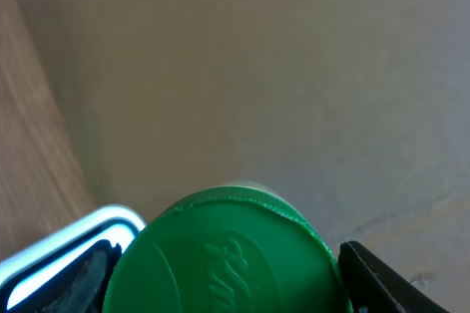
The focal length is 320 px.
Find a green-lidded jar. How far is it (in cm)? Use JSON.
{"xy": [231, 260], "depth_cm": 7.8}
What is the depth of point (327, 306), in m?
0.08
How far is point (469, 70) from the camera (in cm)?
20.9
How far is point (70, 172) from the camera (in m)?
0.30
